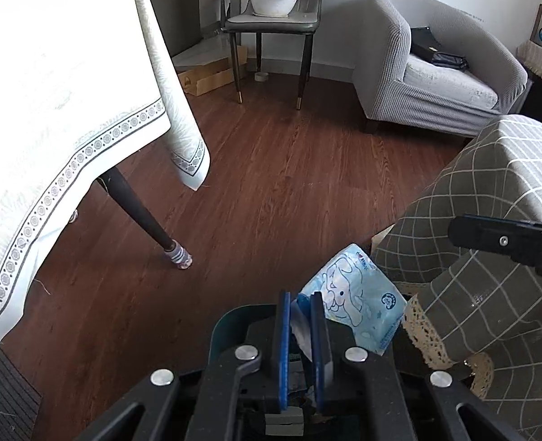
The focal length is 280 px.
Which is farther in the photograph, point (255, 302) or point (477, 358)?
point (255, 302)

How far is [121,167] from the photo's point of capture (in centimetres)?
101.0

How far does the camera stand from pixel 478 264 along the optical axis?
0.671 feet

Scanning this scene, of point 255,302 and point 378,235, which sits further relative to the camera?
point 378,235

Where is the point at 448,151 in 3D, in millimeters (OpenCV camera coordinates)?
(815, -333, 1072)

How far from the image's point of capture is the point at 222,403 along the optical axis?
5.8 centimetres

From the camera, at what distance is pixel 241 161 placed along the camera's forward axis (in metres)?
0.996

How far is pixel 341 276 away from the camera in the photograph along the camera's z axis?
13.8 centimetres

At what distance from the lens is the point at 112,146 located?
0.297 metres

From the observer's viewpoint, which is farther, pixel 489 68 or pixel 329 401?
pixel 489 68

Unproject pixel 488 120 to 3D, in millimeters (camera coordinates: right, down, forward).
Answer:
(929, -450, 873)

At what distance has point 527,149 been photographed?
0.727ft

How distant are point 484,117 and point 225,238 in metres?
1.152

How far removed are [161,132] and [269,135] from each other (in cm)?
80.3

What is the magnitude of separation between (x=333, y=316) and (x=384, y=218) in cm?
77.5

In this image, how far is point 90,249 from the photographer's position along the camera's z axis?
76.0 cm

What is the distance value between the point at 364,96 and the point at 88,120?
1.061 metres
